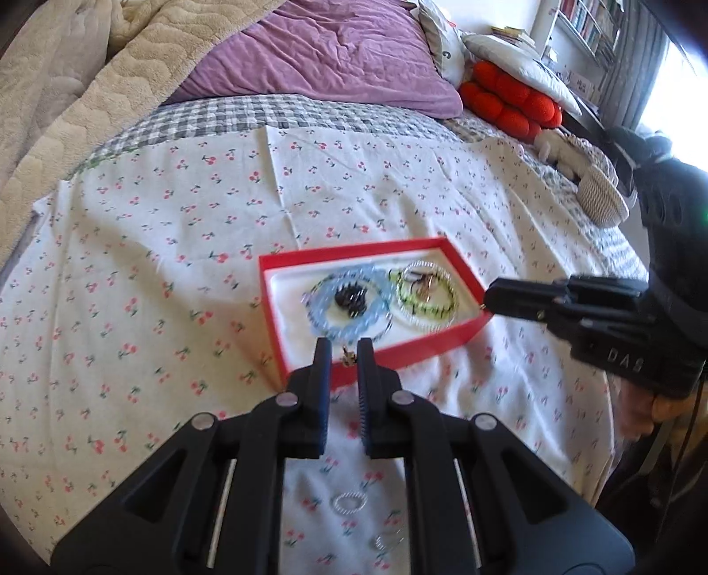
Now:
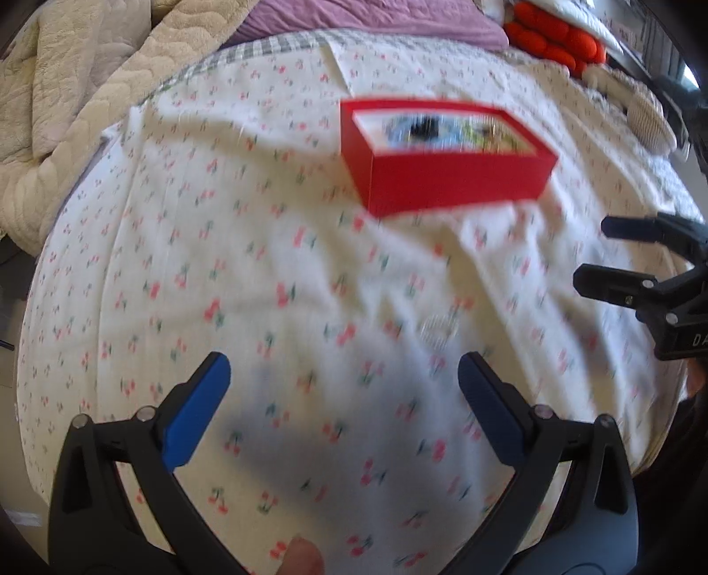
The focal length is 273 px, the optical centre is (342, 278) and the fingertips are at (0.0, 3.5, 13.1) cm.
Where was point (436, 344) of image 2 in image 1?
[347, 513]
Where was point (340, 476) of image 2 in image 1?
out of view
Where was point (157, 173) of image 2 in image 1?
[81, 291]
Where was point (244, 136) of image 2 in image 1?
[160, 277]
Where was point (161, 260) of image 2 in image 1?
[97, 415]
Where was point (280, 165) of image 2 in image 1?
[197, 329]
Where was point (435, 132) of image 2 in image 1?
[361, 305]
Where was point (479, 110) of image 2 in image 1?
[416, 245]
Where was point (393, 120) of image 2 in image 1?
[317, 281]
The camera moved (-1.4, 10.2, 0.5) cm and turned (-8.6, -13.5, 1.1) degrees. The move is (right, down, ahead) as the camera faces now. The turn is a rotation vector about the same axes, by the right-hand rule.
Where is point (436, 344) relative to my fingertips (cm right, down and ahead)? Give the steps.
In image 1: (347, 513)
Lens distortion: too large to triangulate
Depth ≈ 15.0 cm
Right of the camera ≈ 5.5 cm
Down from the camera ≈ 3.9 cm
From the fingertips = (right, down, depth) - fingertips = (5.5, 3.9, 15.0) - (0.0, 3.5, 13.1) = (5.5, 0.4, 1.9) cm
Between the fingers? no
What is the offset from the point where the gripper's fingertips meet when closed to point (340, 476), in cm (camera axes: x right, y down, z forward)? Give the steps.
In image 1: out of view, so can't triangulate
Depth ≈ 11.3 cm
Right of the camera ≈ -0.1 cm
Down from the camera ≈ 10.2 cm
From the fingertips = (right, down, depth) - fingertips = (-0.1, 10.2, 11.3) - (0.0, 3.5, 13.1) = (-0.1, 6.7, -1.8) cm
Between the fingers? no
